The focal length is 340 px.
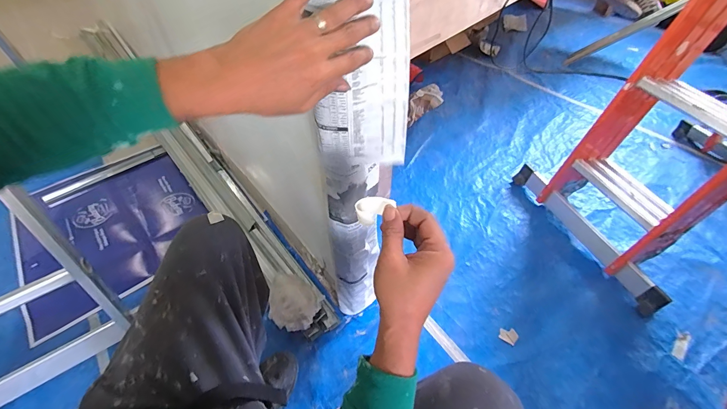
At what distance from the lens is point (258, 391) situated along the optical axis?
1.496 feet

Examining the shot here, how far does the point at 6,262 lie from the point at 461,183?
4.911ft

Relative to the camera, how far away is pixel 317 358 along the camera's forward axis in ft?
2.80

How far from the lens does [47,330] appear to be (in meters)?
0.91

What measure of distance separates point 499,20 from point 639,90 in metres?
1.32

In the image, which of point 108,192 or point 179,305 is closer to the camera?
point 179,305

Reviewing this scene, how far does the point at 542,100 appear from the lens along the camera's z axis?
1.62 m

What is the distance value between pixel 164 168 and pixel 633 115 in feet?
5.28

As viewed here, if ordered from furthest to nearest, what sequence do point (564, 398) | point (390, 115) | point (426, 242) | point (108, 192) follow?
point (108, 192), point (564, 398), point (390, 115), point (426, 242)

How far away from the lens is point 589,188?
1.24m

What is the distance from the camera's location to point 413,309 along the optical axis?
33.1cm

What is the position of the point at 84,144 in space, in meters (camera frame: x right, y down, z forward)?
(-0.248, -0.054, 0.304)

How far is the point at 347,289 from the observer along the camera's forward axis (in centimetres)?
84.7

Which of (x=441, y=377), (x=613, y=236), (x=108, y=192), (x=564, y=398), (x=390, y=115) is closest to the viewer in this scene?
(x=441, y=377)

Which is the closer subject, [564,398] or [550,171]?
[564,398]

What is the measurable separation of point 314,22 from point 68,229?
126.9cm

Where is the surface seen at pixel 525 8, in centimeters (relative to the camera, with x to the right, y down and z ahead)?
(104.3, -125.6, 219.2)

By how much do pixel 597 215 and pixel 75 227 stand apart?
5.794 feet

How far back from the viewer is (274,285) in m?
0.90

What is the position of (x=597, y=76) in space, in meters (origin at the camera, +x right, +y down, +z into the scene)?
(1.193, -0.649, 1.737)

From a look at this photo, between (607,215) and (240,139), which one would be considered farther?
(240,139)

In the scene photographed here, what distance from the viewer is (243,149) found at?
1.55m

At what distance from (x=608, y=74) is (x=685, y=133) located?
52.2 cm
